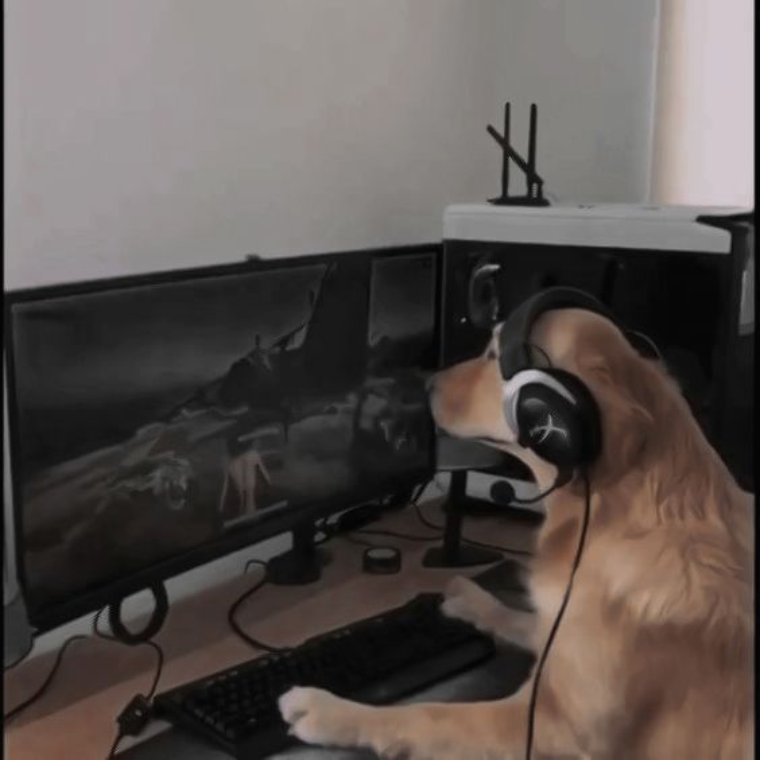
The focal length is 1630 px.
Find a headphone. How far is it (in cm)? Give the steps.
Pixel: (553, 388)
Opposite edges: (547, 289), (559, 484)
Span in pixels = sqrt((559 - 547)**2 + (484 - 289)**2) = 195 px
True span ~ 20.5 cm
Distance = focal length * true span / span in pixels = 1630 * 20.5 / 195 = 171.4 cm
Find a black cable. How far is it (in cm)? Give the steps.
Pixel: (558, 619)
Opposite edges: (526, 759), (588, 476)
Span in pixels = sqrt((588 - 526)**2 + (759 - 476)**2) = 290 px
True span ~ 31.6 cm
Distance = focal length * true span / span in pixels = 1630 * 31.6 / 290 = 177.6 cm
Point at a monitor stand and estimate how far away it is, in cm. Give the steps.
Pixel: (454, 532)
Opposite edges: (456, 470), (458, 566)
Span in pixels = sqrt((458 - 456)**2 + (566 - 470)**2) = 96 px
True span ~ 13.4 cm
Distance = focal length * true span / span in pixels = 1630 * 13.4 / 96 = 227.5 cm
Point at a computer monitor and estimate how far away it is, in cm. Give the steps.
Pixel: (208, 411)
Opposite edges: (14, 496), (434, 314)
Span in pixels = sqrt((434 - 14)**2 + (496 - 314)**2) = 458 px
True span ~ 53.6 cm
Distance = focal length * true span / span in pixels = 1630 * 53.6 / 458 = 190.8 cm
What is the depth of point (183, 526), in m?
1.908
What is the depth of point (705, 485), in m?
1.767
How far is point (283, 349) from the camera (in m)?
1.997
